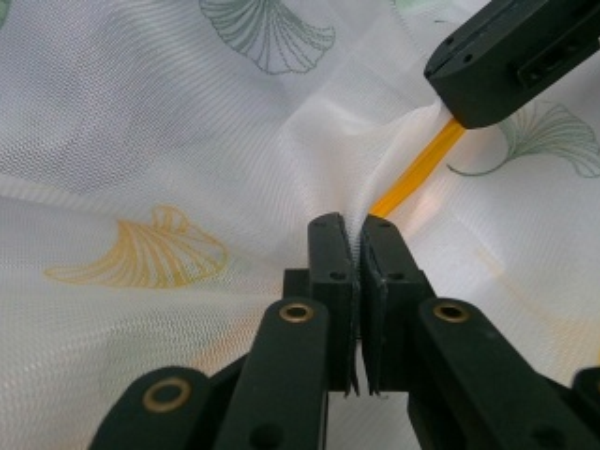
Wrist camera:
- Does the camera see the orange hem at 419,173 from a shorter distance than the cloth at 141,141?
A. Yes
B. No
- A
